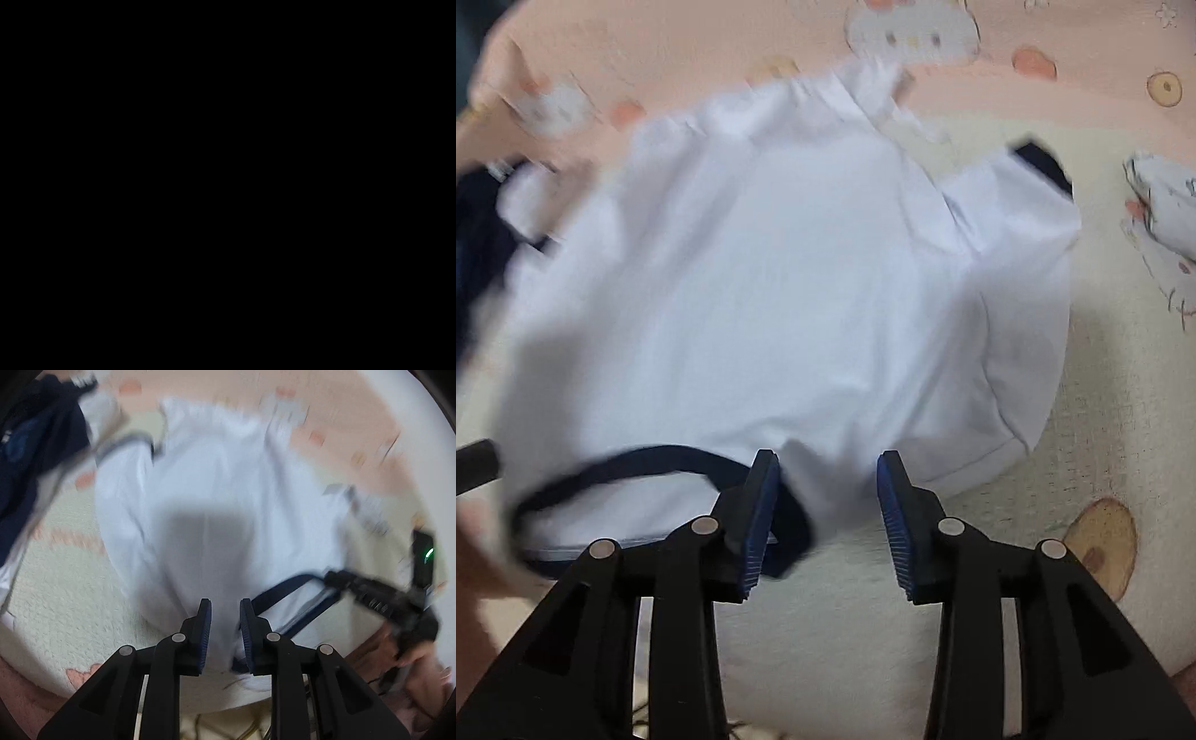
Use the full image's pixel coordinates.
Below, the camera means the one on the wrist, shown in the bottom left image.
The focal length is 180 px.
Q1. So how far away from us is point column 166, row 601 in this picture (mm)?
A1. 166 mm.

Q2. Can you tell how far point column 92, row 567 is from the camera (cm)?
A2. 14.9 cm.

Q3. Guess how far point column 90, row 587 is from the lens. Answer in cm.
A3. 14.3 cm.

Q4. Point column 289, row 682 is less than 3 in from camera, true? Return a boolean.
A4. True

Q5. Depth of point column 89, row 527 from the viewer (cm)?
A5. 16.0 cm.

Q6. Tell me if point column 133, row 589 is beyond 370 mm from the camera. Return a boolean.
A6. False

